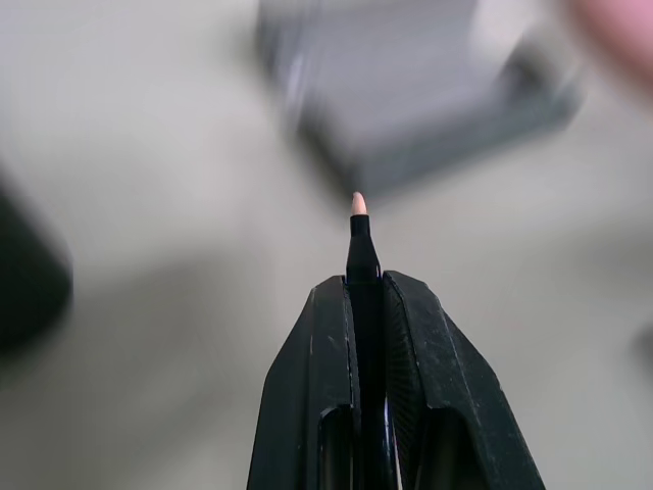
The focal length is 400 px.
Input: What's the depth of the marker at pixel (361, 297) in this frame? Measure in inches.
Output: About 3.5 inches.
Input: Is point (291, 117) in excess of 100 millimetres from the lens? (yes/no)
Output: Yes.
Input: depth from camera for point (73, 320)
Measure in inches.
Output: About 6.5 inches.
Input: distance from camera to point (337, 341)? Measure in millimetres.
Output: About 68 millimetres.
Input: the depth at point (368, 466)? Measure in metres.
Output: About 0.075 metres.
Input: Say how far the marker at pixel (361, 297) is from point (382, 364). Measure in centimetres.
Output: About 1.5 centimetres.
